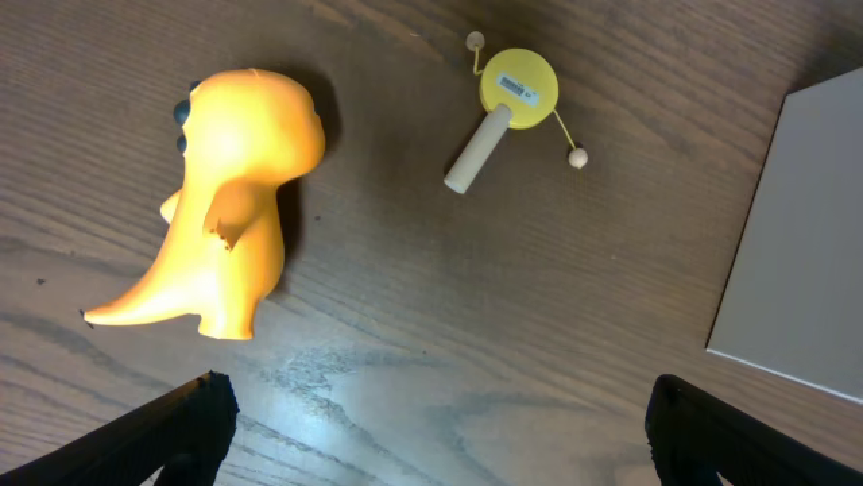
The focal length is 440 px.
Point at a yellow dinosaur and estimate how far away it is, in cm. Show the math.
Location: (252, 132)
Edge pixels: (172, 316), (287, 78)
Apparent span = √((287 − 172)² + (316 − 78)²) = 264 px
Actual span ≈ 13.1 cm
Depth = focal length × actual span / apparent span = 440 × 13.1 / 264 = 21.8 cm
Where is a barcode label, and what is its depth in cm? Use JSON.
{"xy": [507, 83], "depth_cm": 27.1}
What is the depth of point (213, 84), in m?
0.210
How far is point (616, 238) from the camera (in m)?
0.289
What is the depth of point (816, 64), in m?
0.303
